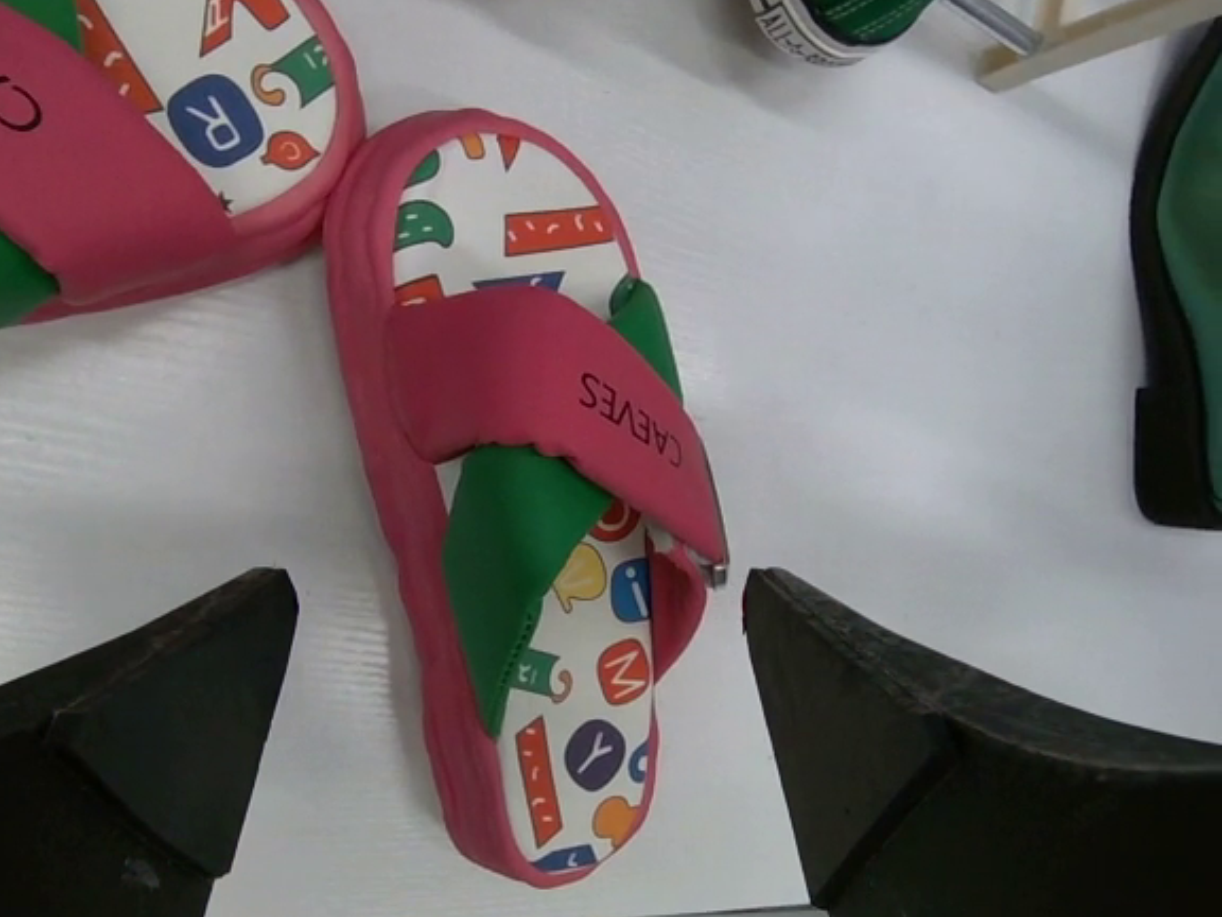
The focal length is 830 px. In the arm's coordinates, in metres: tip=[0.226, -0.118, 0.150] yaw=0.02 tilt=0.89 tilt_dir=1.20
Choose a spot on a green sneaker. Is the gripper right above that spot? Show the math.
Green sneaker: at (828, 20)
Going straight down, the gripper lands at: (353, 509)
Error right in the picture ≈ 0.146 m
Error up in the picture ≈ 0.159 m
Picture right, in the arm's axes = (cos(yaw), sin(yaw)) = (cos(0.02), sin(0.02)) = (1.000, 0.020)
Picture up, in the arm's axes = (-sin(yaw), cos(yaw)) = (-0.020, 1.000)
Move = error right × picture right + error up × picture up = 0.146 × (1.000, 0.020) + 0.159 × (-0.020, 1.000) = (0.143, 0.162) m
Goal = tip + move = (0.226, -0.118) + (0.143, 0.162) = (0.369, 0.044) m
Distance to move = √(0.143² + 0.162²) = 0.216 m
Lined up (within 0.02 m)? 0.216 ≥ 0.02, so no
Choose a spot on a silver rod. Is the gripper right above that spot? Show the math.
Silver rod: at (1006, 30)
Going straight down, the gripper lands at: (353, 509)
Error right in the picture ≈ 0.269 m
Error up in the picture ≈ 0.190 m
Picture right, in the arm's axes = (cos(yaw), sin(yaw)) = (cos(0.02), sin(0.02)) = (1.000, 0.020)
Picture up, in the arm's axes = (-sin(yaw), cos(yaw)) = (-0.020, 1.000)
Move = error right × picture right + error up × picture up = 0.269 × (1.000, 0.020) + 0.190 × (-0.020, 1.000) = (0.265, 0.195) m
Goal = tip + move = (0.226, -0.118) + (0.265, 0.195) = (0.491, 0.077) m
Distance to move = √(0.265² + 0.195²) = 0.329 m
Lined up (within 0.02 m)? 0.329 ≥ 0.02, so no
